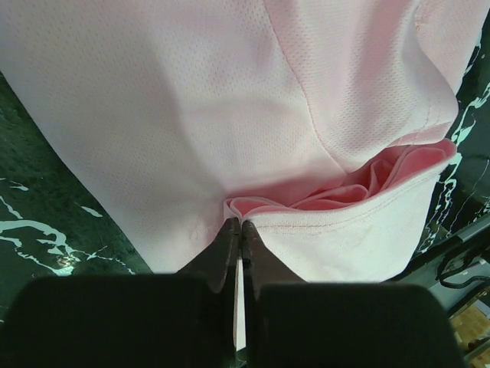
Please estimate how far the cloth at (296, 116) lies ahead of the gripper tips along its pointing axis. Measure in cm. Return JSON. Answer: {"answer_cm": 2.9}
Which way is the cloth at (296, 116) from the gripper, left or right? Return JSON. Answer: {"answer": "right"}
